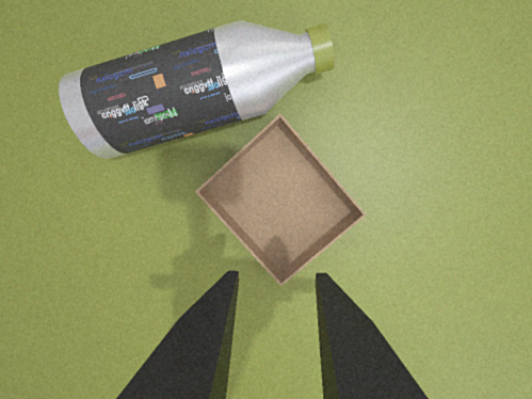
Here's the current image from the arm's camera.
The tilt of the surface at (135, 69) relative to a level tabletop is 22°.
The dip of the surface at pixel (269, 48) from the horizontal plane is 27°.
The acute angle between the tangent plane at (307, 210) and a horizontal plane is 0°.
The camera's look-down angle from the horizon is 84°.
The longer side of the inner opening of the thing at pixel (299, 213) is 0.097 meters.
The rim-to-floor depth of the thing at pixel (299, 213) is 0.027 meters.
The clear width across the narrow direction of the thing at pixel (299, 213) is 0.084 meters.
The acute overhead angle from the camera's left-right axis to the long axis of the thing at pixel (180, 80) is 15°.
